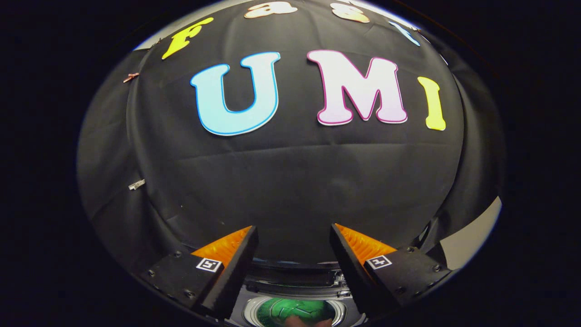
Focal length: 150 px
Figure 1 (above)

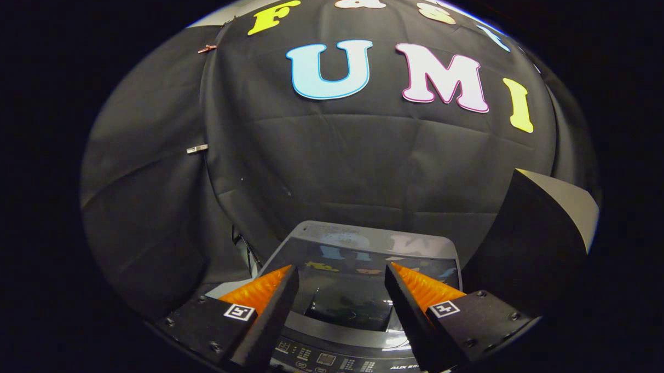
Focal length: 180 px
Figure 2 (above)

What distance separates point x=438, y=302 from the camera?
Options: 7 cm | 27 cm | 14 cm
7 cm
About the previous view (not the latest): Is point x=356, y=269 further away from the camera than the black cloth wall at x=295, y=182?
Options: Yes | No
No
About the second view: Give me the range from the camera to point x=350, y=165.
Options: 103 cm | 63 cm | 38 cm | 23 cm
63 cm
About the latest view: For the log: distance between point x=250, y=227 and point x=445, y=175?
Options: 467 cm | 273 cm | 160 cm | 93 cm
93 cm
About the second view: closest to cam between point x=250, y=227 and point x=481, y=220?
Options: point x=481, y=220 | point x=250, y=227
point x=481, y=220
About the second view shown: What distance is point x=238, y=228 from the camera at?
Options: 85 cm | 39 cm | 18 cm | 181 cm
85 cm
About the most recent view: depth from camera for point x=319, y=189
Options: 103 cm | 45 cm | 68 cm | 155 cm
68 cm
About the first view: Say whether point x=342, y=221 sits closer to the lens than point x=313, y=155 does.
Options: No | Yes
No
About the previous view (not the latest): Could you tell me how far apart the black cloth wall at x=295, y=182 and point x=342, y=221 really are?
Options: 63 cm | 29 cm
29 cm
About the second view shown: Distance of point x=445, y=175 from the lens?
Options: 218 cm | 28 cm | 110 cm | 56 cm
56 cm
